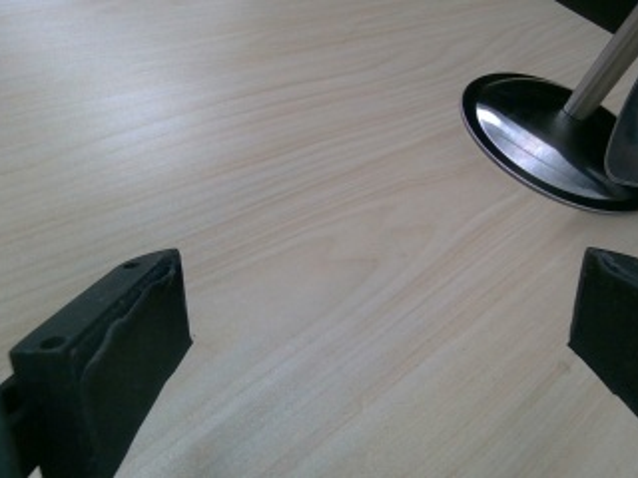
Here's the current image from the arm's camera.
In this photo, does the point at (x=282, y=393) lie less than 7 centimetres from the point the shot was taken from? Nope.
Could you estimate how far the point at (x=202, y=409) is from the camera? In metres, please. The point at (x=202, y=409) sits 0.151 metres from the camera.
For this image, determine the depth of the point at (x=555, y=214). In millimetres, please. The point at (x=555, y=214) sits 246 millimetres from the camera.
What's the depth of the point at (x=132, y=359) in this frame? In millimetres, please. The camera is separated from the point at (x=132, y=359) by 73 millimetres.
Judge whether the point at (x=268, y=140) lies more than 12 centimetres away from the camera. Yep.
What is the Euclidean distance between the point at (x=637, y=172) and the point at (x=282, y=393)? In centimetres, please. The distance separating the point at (x=637, y=172) and the point at (x=282, y=393) is roughly 22.4 centimetres.
